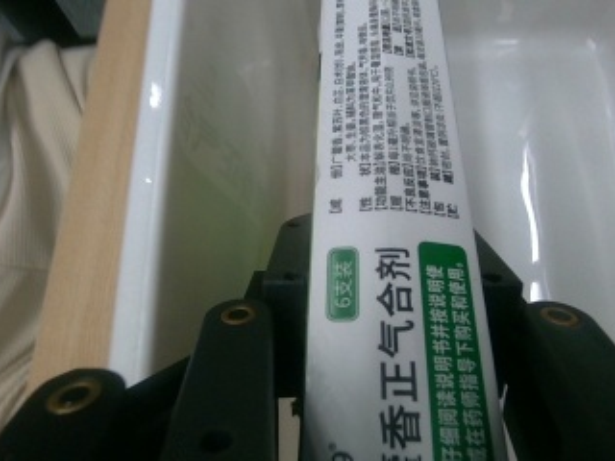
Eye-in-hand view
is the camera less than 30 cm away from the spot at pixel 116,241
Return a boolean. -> True
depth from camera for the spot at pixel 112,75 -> It's about 23.6 cm away.
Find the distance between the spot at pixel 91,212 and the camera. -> Maybe 21.9 cm.
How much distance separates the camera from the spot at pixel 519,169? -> I'd say 20.1 cm.
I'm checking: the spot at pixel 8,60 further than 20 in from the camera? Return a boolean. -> False
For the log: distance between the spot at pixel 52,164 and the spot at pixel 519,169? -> Approximately 28.7 cm.
